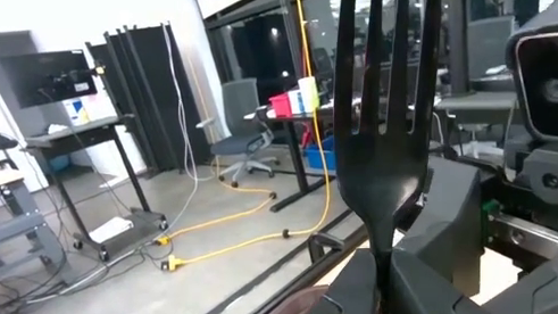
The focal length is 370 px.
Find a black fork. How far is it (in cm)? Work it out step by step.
Location: (382, 155)
Endpoints: (336, 138), (428, 146)
Span in pixels = sqrt((428 - 336)**2 + (146 - 138)**2) = 92 px
True span ~ 2.8 cm
Depth = focal length * true span / span in pixels = 370 * 2.8 / 92 = 11.3 cm
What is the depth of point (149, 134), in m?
4.615
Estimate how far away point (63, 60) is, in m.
2.605
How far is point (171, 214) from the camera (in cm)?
353.4
